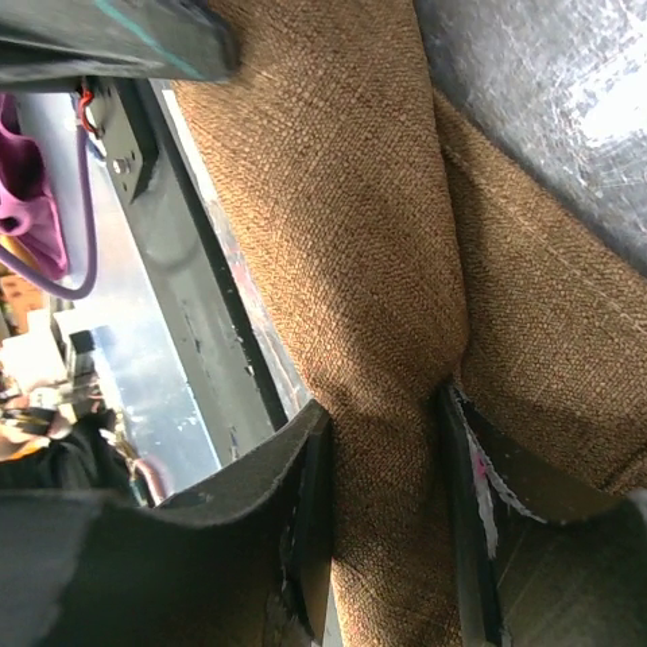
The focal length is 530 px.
### What about the cloth located at (411, 262), within 3 centimeters of the jaw tips?
(A) No
(B) Yes
A

